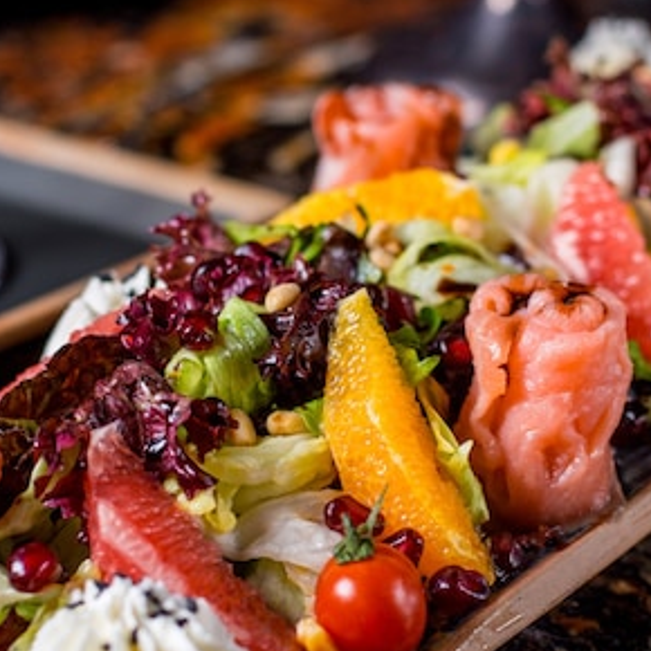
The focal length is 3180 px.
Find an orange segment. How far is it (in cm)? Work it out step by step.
Location: (391, 441)
Edges: (340, 306), (490, 580)
Span in the image = √((490 − 340)² + (580 − 306)²) = 312 px
True span ≈ 6.7 cm
Distance from the camera = focal length × true span / span in the image = 3180 × 6.7 / 312 = 68.3 cm
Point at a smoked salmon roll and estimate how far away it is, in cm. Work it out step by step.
Location: (546, 398)
Edges: (544, 277), (546, 526)
Span in the image = √((546 − 544)² + (526 − 277)²) = 249 px
True span ≈ 5.5 cm
Distance from the camera = focal length × true span / span in the image = 3180 × 5.5 / 249 = 70.2 cm
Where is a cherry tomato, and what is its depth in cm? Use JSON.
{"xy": [373, 607], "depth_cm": 63.5}
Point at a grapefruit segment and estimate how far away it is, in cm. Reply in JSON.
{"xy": [180, 560], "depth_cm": 64.2}
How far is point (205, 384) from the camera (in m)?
0.693
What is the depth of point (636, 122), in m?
0.850
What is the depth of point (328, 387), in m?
0.693
